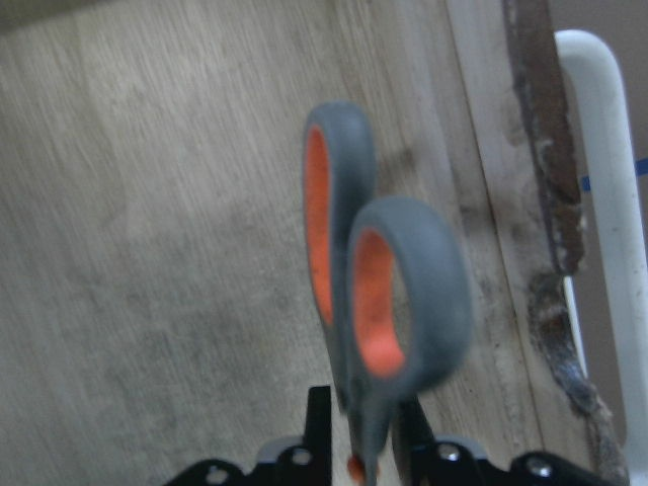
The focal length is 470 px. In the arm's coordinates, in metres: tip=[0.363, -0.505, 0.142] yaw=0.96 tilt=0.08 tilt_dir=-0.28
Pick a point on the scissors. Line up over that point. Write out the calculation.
Scissors: at (360, 235)
Where the gripper would land: (361, 414)
Error right in the image ~ -0.004 m
Error up in the image ~ 0.070 m
Image right, in the arm's axes = (cos(yaw), sin(yaw)) = (cos(0.96), sin(0.96)) = (0.574, 0.819)
Image up, in the arm's axes = (-sin(yaw), cos(yaw)) = (-0.819, 0.574)
Move = error right * image right + error up * image up = -0.004 * (0.574, 0.819) + 0.070 * (-0.819, 0.574) = (-0.060, 0.037) m
Goal = tip + move = (0.363, -0.505) + (-0.060, 0.037) = (0.303, -0.468) m
Length of the move = sqrt((-0.060)**2 + 0.037**2) = 0.070 m
Already lined up (within 0.02 m)? 0.070 >= 0.02, so no
